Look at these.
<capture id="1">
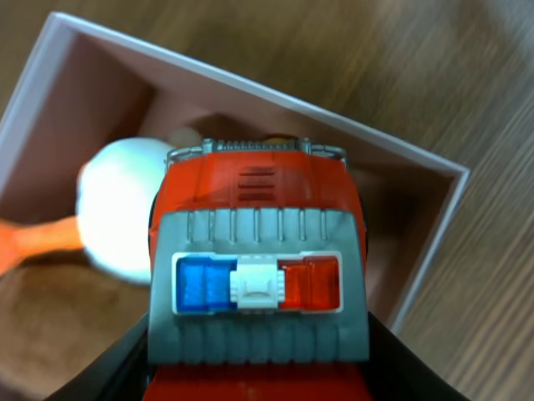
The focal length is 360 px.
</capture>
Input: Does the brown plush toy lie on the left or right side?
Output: left
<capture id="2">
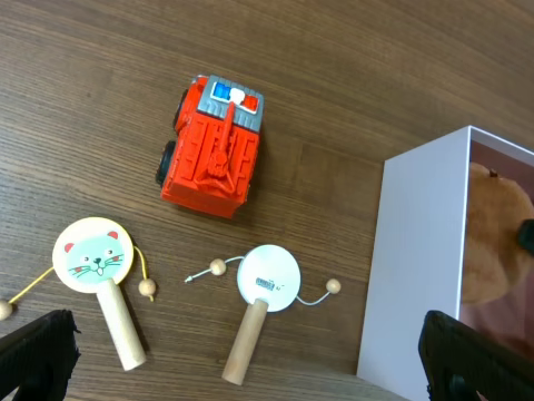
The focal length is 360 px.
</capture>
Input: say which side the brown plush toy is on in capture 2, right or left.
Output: right
